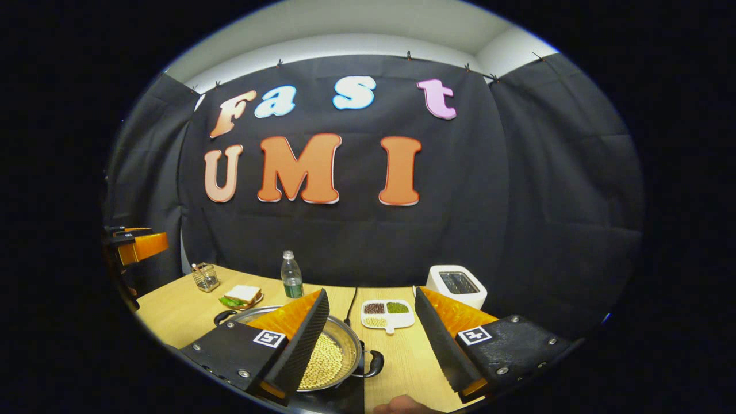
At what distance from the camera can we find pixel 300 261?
723 millimetres

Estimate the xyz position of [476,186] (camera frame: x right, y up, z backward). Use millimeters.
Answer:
(459, 121, -690)

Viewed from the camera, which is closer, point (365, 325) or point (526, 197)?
point (365, 325)

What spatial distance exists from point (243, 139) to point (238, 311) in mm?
794

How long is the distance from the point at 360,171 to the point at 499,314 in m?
1.033

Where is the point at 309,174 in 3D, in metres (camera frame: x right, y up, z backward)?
(-0.227, 0.157, -0.669)

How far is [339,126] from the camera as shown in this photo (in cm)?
65.1

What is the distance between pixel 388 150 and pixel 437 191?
265 millimetres

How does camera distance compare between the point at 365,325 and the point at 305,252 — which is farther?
the point at 305,252

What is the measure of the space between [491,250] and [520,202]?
11.56 inches

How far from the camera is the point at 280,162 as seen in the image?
2.155ft

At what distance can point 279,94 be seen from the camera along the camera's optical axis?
0.619 metres

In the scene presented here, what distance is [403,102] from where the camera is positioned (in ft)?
2.121

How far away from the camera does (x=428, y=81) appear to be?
0.634m

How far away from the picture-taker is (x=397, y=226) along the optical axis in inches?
27.96

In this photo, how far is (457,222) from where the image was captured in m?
0.709

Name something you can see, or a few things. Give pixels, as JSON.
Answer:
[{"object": "light wooden table", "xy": [172, 313]}, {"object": "pot", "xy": [330, 356]}, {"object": "dark induction cooktop", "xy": [339, 399]}]

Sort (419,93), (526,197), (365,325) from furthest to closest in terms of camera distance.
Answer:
(419,93) > (526,197) > (365,325)
